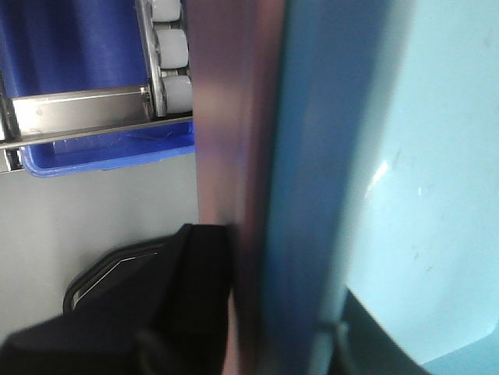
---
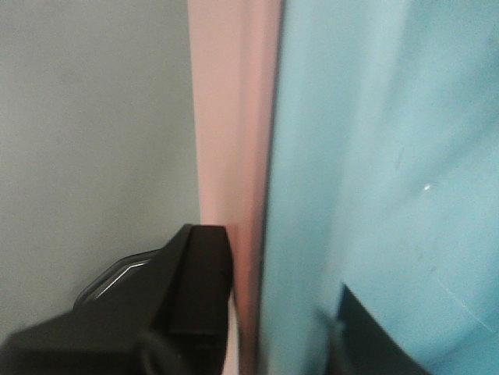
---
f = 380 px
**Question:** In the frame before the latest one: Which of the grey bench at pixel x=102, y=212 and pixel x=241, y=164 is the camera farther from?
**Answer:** the grey bench at pixel x=102, y=212

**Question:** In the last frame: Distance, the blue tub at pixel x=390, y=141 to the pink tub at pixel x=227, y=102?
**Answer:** 97 millimeters

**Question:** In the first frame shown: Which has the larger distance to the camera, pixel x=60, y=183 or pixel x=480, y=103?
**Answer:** pixel x=60, y=183

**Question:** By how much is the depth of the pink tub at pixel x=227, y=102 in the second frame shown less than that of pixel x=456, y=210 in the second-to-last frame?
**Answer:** 78 millimeters

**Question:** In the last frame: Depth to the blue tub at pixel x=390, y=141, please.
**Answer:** 171 millimeters

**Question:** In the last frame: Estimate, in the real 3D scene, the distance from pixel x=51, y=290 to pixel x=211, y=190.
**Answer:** 1038 millimeters

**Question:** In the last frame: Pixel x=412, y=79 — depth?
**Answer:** 160 millimeters

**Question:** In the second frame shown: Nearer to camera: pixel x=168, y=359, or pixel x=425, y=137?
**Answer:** pixel x=168, y=359

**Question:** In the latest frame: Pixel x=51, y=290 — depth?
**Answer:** 1006 millimeters

